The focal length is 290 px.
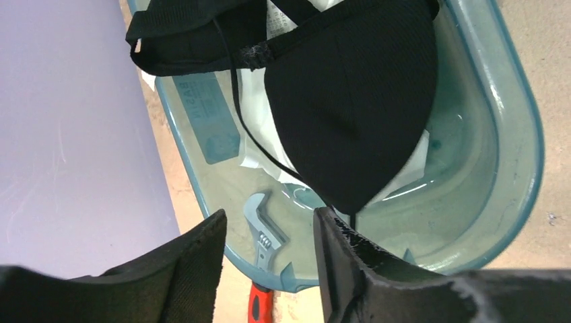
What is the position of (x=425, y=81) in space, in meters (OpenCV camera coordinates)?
(0.077, -0.047, 0.163)

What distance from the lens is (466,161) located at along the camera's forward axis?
0.644 feet

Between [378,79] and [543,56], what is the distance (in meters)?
0.091

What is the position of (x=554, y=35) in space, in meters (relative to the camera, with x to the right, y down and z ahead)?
(0.145, -0.071, 0.158)

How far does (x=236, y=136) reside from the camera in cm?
29.4

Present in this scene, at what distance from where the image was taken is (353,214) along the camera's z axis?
17.7 cm

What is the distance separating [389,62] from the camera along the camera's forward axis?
0.174 meters

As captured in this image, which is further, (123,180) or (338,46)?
(123,180)

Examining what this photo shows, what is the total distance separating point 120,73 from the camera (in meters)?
0.499

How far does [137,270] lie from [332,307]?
73 mm

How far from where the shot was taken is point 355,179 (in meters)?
0.182

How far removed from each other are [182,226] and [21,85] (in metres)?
0.304

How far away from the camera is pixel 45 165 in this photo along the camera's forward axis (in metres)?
0.410

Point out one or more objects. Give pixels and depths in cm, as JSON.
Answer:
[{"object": "teal tub", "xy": [518, 128], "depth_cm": 10.9}, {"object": "black bra", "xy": [351, 94], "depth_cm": 18.8}]

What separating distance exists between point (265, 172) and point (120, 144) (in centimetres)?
31.9

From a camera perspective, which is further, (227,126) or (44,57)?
(44,57)

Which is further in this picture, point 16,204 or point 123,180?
point 123,180

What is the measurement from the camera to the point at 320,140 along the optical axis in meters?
0.200
